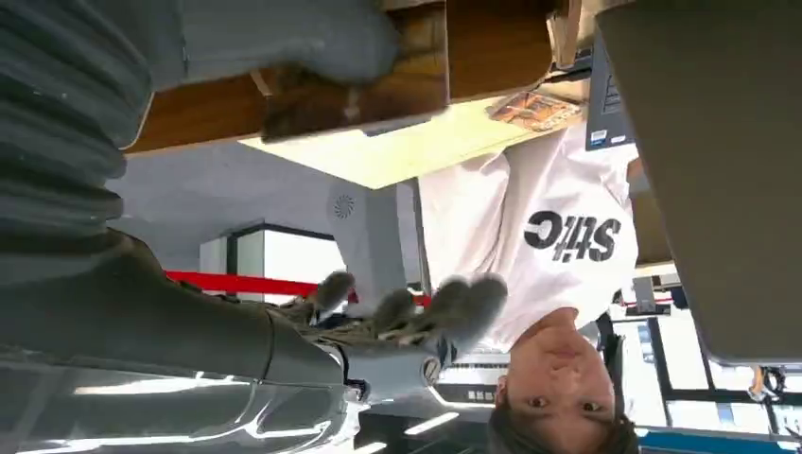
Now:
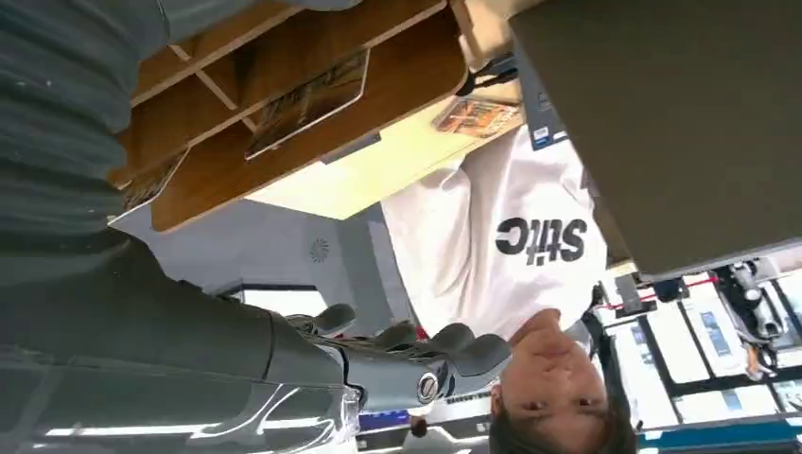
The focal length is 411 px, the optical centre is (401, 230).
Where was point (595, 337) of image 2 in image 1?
[604, 334]
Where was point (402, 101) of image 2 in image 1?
moved
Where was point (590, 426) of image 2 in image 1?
[592, 431]
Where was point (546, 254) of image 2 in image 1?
[574, 252]
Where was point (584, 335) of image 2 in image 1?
[594, 333]
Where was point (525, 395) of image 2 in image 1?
[529, 391]
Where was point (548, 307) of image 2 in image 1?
[566, 306]
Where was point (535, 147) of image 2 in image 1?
[589, 147]
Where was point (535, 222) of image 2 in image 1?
[570, 219]
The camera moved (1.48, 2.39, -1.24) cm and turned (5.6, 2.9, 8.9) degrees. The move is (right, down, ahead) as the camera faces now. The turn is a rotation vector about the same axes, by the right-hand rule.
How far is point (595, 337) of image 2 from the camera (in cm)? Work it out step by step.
Match in image 1: (604, 334)
Lens distortion: small
Without the rotation = (604, 334) rotated by (-5.6, -2.9, -8.9) degrees = (600, 343)
Disparity in y = 343 - 337 = 6 px, too small to triangulate
Depth by eye ≈ 168.6 cm
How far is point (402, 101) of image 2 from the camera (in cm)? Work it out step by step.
Match in image 1: it moved, so can't triangulate
Depth by eye ≈ 18.0 cm
